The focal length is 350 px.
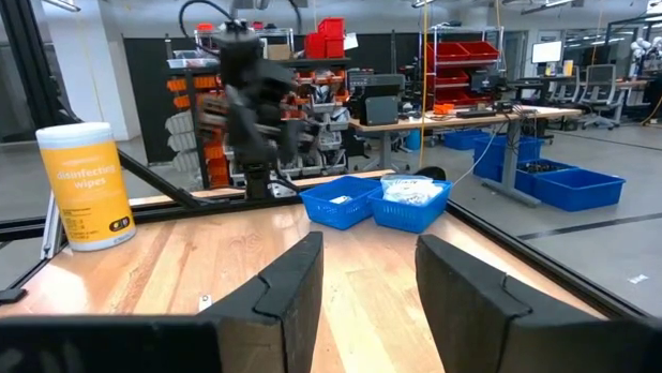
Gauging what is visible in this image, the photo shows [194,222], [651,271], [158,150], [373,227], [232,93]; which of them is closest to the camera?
[232,93]

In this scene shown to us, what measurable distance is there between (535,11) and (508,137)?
352.0cm

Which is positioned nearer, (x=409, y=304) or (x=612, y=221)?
(x=409, y=304)

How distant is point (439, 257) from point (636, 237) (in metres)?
2.88

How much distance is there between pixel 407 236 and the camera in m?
0.59

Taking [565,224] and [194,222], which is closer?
[194,222]

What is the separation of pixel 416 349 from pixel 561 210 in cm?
285.6

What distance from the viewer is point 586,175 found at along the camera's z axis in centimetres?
279.1

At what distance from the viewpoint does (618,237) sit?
2203 mm

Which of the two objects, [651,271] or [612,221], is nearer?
[651,271]

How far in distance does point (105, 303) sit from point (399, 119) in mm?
2336

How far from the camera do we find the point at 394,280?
1.552 feet

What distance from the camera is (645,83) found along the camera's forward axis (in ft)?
15.90

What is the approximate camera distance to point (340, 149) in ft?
8.34

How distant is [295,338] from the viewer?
6.7 centimetres

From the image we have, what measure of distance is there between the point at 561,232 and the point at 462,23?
13.324 feet

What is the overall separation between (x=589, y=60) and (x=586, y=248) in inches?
174.88

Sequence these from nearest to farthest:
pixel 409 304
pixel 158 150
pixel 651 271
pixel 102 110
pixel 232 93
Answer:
pixel 409 304 → pixel 232 93 → pixel 651 271 → pixel 158 150 → pixel 102 110

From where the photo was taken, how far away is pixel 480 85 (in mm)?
3466

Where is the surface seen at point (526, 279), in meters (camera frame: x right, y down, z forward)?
(0.259, 0.123, 0.454)

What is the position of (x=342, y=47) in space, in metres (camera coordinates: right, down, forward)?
(0.076, -0.922, 2.299)

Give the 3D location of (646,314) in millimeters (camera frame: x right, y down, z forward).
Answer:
(333, 135, 360)

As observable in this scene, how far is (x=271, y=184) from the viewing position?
33.18 inches
